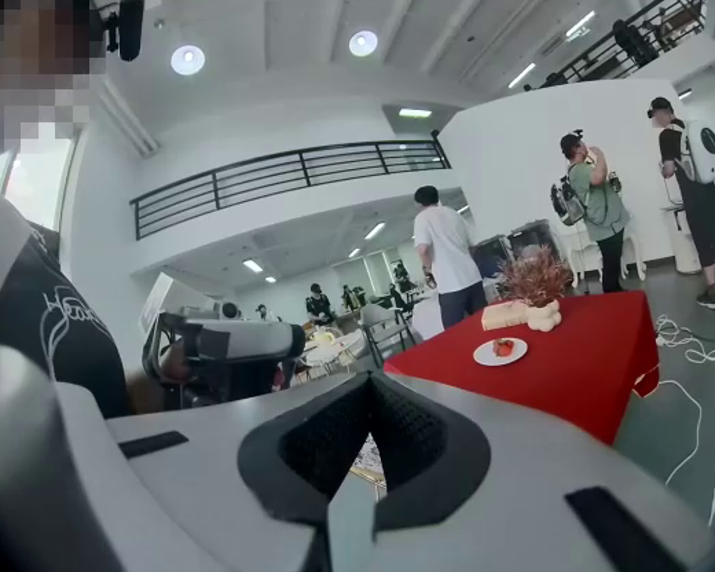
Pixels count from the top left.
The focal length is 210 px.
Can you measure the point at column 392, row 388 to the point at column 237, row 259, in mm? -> ~4537 mm
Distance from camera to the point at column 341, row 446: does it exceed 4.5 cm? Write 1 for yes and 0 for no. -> 1
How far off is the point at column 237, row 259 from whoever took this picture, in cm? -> ~387.7 cm
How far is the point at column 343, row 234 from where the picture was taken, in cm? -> ~444.3 cm
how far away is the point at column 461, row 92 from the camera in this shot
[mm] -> ~3701 mm
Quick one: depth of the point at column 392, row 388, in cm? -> ~9.0 cm
